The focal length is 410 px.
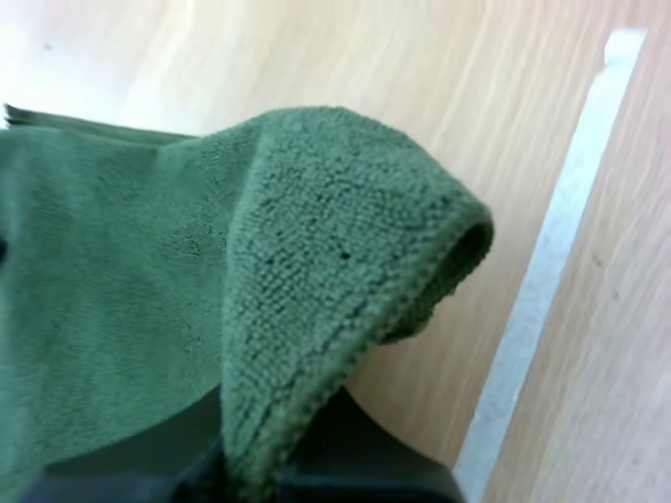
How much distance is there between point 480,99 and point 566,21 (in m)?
0.047

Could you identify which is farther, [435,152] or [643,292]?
[435,152]

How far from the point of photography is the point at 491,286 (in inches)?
6.17

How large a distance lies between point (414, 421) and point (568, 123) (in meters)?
0.132

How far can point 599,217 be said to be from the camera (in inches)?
5.89

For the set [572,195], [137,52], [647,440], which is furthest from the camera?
[137,52]

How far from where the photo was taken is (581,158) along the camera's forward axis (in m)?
0.156

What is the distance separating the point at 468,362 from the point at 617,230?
73 mm

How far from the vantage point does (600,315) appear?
5.63 inches

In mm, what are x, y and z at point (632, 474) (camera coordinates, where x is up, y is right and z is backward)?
(-71, 95, -131)

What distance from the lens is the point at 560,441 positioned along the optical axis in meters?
0.139

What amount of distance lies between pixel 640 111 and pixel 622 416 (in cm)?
11.2

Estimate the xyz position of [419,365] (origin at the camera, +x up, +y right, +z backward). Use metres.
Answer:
(-0.043, 0.031, -0.159)

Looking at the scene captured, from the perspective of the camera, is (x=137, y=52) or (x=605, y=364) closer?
(x=605, y=364)

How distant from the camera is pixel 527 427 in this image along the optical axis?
143 mm

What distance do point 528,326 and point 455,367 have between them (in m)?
0.031

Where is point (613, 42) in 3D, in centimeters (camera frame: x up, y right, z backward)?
(8.5, 10.9, -16.1)

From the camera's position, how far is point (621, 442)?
0.437 ft

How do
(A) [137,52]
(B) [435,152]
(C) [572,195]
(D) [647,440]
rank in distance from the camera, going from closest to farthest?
(D) [647,440]
(C) [572,195]
(B) [435,152]
(A) [137,52]

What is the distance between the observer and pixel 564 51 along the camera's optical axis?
0.547 ft

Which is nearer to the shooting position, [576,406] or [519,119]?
[576,406]

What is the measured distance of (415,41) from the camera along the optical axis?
19.0cm

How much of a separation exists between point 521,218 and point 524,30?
8.5cm
